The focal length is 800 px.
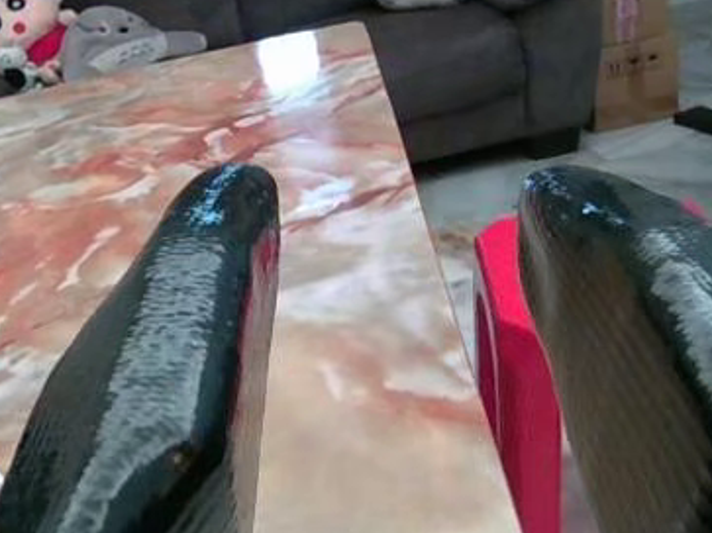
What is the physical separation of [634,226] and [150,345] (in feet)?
0.151

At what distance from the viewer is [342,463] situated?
11.28 inches

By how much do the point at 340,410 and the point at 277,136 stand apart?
338 mm

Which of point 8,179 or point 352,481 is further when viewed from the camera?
point 8,179

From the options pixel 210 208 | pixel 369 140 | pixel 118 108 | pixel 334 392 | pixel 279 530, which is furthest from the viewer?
pixel 118 108

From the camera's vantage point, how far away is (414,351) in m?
0.336

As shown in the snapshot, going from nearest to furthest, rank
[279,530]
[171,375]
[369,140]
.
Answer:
1. [171,375]
2. [279,530]
3. [369,140]

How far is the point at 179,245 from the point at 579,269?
4.0 cm

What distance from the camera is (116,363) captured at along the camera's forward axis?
0.060 meters

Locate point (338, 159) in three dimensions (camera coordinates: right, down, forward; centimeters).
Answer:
(-1.4, -7.3, 53.5)

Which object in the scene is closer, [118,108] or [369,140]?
[369,140]

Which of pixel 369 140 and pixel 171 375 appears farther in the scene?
pixel 369 140

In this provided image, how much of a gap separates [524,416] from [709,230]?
79.3 cm

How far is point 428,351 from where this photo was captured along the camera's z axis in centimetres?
33.4

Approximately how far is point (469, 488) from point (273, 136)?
0.394 m

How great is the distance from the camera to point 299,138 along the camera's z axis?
1.939 ft

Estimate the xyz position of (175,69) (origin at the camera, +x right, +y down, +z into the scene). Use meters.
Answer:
(-0.204, -0.222, 0.861)

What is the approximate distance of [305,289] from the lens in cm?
39.3

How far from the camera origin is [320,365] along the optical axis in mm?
338

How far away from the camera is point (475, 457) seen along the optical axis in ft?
0.919

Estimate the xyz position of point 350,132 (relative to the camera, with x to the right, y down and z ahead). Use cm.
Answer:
(-0.6, -9.9, 57.8)

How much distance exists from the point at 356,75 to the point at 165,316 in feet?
2.214

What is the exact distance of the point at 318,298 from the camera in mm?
384
